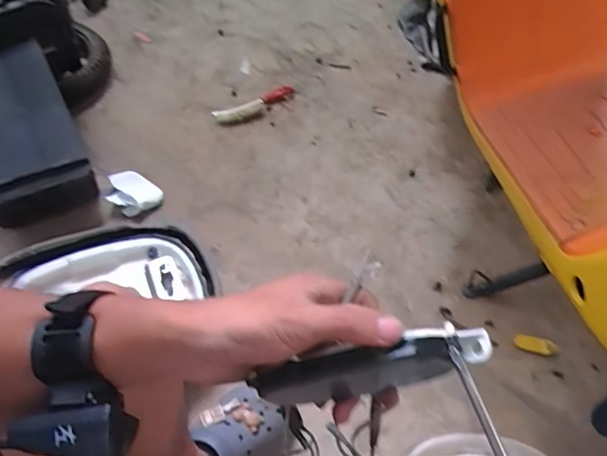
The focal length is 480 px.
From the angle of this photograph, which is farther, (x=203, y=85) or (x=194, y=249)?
(x=203, y=85)

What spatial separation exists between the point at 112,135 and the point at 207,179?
0.23 metres

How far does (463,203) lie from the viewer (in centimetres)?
104.8

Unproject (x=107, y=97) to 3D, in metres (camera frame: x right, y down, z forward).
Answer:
(-0.423, -0.282, 1.050)

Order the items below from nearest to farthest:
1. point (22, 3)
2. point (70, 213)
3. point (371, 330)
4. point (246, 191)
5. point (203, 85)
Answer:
point (371, 330), point (22, 3), point (70, 213), point (246, 191), point (203, 85)

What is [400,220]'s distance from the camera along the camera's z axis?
1.00 metres

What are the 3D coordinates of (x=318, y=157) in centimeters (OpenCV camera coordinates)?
(3.4, -15.6, 106.8)

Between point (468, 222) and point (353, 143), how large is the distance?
0.32 m

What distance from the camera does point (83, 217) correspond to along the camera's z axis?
3.018 ft

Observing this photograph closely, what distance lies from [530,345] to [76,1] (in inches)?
48.09

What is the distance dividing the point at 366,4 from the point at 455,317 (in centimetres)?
102.4

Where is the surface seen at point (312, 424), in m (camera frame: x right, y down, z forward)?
(0.013, 0.294, 0.719)

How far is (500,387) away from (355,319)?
2.116 feet

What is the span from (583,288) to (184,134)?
0.81 metres

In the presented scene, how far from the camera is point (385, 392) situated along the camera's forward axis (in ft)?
0.99

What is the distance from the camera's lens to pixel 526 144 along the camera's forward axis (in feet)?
2.87

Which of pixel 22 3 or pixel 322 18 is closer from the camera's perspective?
pixel 22 3

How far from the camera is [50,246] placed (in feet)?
2.59

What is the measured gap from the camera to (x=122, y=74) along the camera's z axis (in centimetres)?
115.7

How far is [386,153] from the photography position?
1120mm

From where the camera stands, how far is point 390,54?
132.7 centimetres

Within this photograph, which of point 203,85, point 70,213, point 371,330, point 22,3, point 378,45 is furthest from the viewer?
point 378,45
